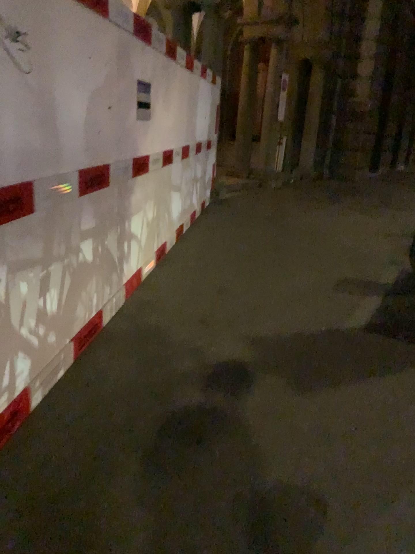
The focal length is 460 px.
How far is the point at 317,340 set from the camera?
3.30 meters

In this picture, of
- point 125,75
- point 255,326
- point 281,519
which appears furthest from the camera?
point 255,326

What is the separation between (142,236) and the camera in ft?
13.7

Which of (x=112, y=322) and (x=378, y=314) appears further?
(x=378, y=314)

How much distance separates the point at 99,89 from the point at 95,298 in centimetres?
136

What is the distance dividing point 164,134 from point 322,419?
316 cm

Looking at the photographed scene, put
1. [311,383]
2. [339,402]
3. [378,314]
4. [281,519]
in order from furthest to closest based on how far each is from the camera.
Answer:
[378,314], [311,383], [339,402], [281,519]

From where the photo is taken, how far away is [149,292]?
3.90m

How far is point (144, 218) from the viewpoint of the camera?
13.6ft

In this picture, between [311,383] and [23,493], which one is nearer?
[23,493]

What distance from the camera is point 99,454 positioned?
2.03m

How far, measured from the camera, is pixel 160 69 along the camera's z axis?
163 inches

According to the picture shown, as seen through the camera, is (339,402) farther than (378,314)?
No

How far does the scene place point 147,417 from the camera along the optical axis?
7.55ft

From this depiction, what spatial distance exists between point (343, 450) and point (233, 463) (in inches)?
21.5

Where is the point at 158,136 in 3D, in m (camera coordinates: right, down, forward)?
(-0.46, -1.25, 4.26)

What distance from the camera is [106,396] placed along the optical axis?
245 centimetres

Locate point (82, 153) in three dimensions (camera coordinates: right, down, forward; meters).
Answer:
(-0.69, -0.65, 2.52)

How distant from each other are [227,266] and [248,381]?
213 cm

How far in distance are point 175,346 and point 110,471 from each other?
1168mm

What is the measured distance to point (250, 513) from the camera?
5.84 ft

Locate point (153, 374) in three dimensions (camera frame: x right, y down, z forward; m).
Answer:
(-0.31, 0.61, 2.69)

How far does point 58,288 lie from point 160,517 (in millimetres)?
1297
